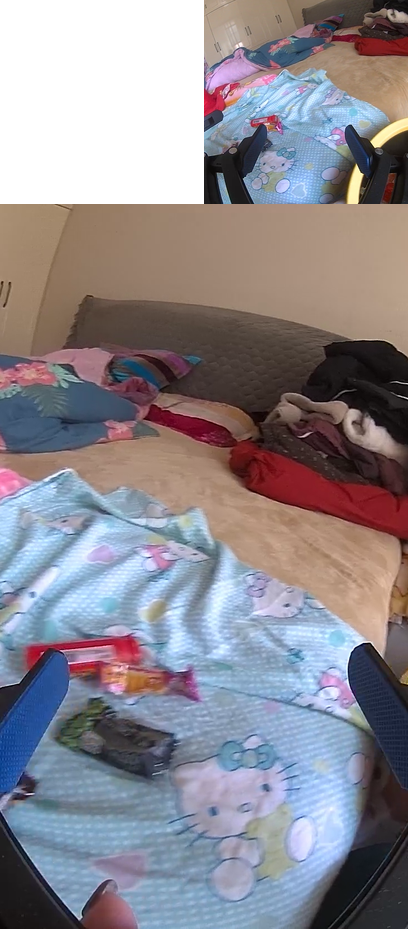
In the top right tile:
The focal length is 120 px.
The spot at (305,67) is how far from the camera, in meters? 0.737 m.
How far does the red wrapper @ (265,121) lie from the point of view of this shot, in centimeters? 34.8 cm.
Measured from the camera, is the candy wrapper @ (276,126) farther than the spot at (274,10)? No.
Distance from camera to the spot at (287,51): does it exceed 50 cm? Yes.
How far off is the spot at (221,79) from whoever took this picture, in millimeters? 1022 mm.
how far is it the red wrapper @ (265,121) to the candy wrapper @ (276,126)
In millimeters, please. 48 mm.
